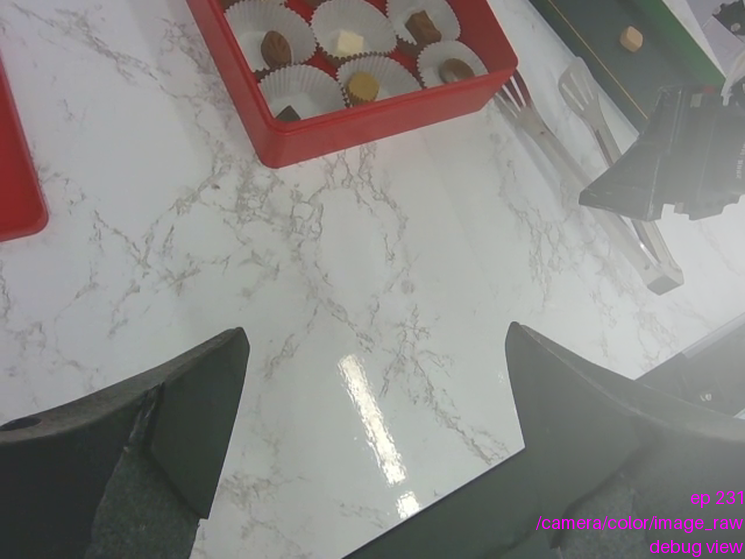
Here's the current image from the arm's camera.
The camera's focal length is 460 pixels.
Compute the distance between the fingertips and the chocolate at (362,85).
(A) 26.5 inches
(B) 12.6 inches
(B)
